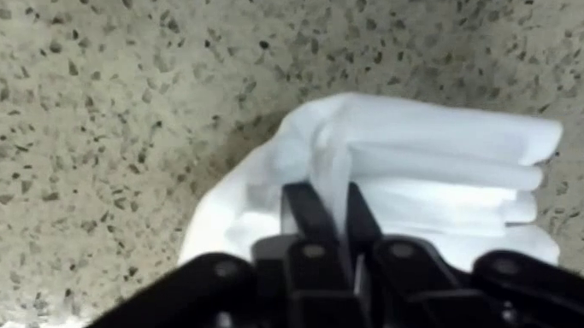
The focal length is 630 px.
1. Locate a napkin with one point. Don't guess: give 'null' if it isn't shown.
x=419, y=175
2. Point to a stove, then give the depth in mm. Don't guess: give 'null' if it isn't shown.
null
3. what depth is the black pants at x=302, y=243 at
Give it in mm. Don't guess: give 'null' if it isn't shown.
null
